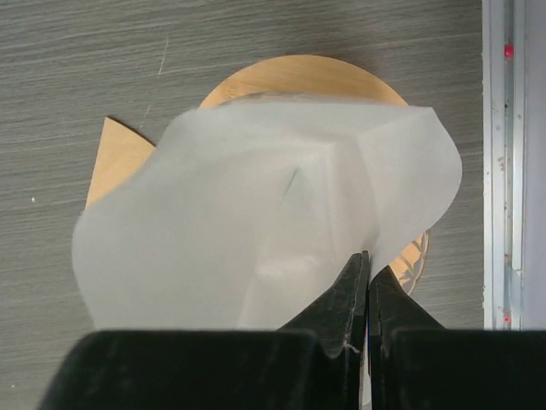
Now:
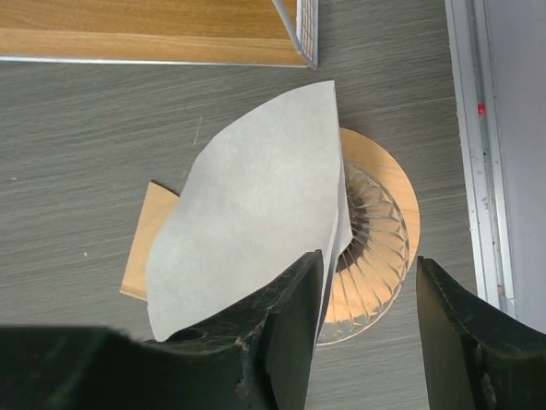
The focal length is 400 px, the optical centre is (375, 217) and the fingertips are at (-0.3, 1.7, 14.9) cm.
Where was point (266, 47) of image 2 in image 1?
out of view
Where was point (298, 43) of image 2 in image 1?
out of view
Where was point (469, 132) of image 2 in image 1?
[493, 79]
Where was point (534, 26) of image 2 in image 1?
out of view
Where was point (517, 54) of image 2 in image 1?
out of view
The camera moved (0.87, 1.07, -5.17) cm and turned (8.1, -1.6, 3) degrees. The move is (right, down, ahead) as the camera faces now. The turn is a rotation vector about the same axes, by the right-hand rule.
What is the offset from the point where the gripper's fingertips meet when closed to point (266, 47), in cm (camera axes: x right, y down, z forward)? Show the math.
Match in image 1: out of view, so can't triangulate
Estimated depth ≈ 33.7 cm
Right of the camera = (x - centre x) * depth / focal length = (266 - 375) * 33.7 / 400 = -9.2 cm
Down from the camera = (y - centre y) * depth / focal length = (47 - 217) * 33.7 / 400 = -14.3 cm
From the fingertips = (right, down, depth) - fingertips = (-9.2, -14.3, 33.7) - (-0.3, 1.7, 14.9) = (-8.9, -16.0, 18.8) cm
Between the fingers? no
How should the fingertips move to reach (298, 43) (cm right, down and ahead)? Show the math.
Match in image 1: out of view, so can't triangulate
Estimated depth ≈ 26.2 cm
Right of the camera = (x - centre x) * depth / focal length = (298 - 375) * 26.2 / 400 = -5.0 cm
Down from the camera = (y - centre y) * depth / focal length = (43 - 217) * 26.2 / 400 = -11.4 cm
From the fingertips = (right, down, depth) - fingertips = (-5.0, -11.4, 26.2) - (-0.3, 1.7, 14.9) = (-4.7, -13.1, 11.3) cm
Between the fingers? no
